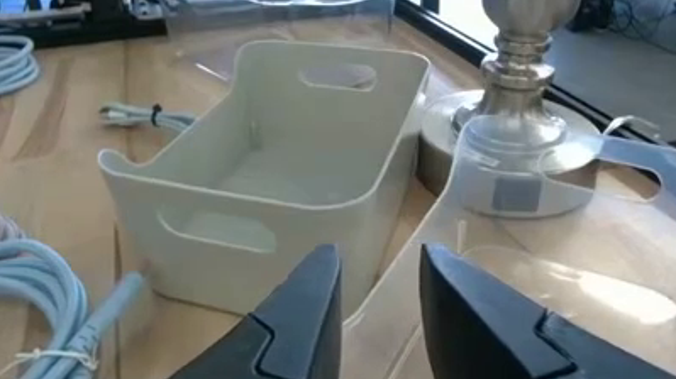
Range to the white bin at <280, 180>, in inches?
15.4 inches

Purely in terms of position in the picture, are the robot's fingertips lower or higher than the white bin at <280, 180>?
Lower

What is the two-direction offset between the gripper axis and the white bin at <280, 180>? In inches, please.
Left: 2.1 inches and down: 3.2 inches

